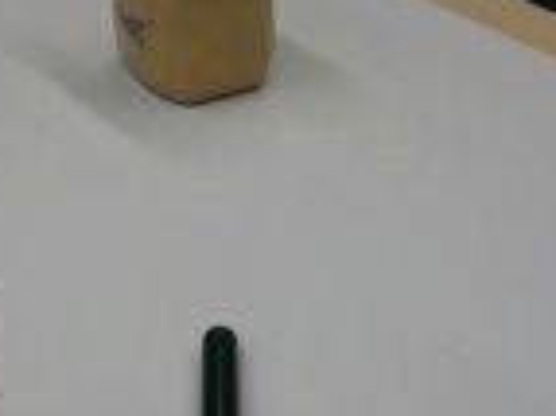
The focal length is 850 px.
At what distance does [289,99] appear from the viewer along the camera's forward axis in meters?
0.424

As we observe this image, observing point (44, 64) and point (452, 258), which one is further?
point (44, 64)

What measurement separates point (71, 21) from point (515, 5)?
0.302 meters

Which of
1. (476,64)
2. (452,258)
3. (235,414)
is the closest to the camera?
(235,414)

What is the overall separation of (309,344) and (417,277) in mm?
56

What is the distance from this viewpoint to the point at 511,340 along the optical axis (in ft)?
0.940

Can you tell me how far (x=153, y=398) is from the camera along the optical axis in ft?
0.857

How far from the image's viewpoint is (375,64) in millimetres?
460

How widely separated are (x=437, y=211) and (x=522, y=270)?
0.153 feet

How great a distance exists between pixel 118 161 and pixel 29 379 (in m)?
0.128

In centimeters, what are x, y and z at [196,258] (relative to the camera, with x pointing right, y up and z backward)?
(-3.0, -1.9, -31.8)

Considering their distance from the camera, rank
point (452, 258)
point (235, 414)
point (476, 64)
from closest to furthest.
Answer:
point (235, 414) < point (452, 258) < point (476, 64)

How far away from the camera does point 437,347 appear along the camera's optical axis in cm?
28.2

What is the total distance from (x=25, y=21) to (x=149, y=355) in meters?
0.278

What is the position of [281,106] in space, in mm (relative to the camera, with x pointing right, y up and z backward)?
(3, 49, -419)

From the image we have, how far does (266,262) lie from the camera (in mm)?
318

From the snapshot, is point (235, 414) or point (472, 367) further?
point (472, 367)

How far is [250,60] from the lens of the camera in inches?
16.31

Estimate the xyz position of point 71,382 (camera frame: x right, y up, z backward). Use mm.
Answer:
(-64, -55, -266)

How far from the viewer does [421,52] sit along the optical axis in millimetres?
475

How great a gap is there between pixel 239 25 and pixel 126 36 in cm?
5.7

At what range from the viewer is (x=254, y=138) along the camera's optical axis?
1.287 ft

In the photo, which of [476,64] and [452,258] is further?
[476,64]
